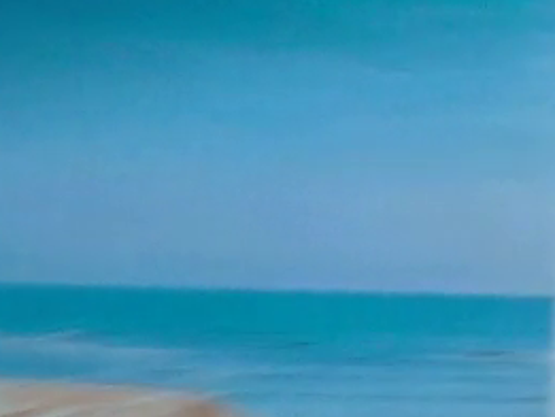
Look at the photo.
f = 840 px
Compute the depth of the point at column 154, row 147 in camera coordinates. (Unit: mm) Number only. Answer: 196
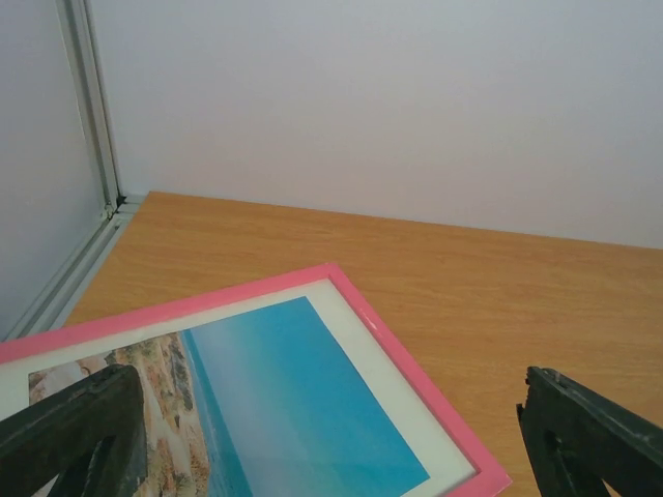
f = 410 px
Compute the depth of the point at column 387, row 97 in camera coordinates. (Unit: mm) Number only. Answer: 600
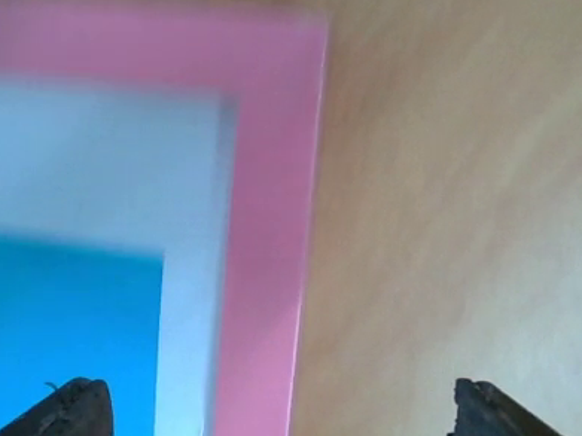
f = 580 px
Compute the depth of the point at column 310, row 130 in camera coordinates. (Unit: mm) Number only. Answer: 154
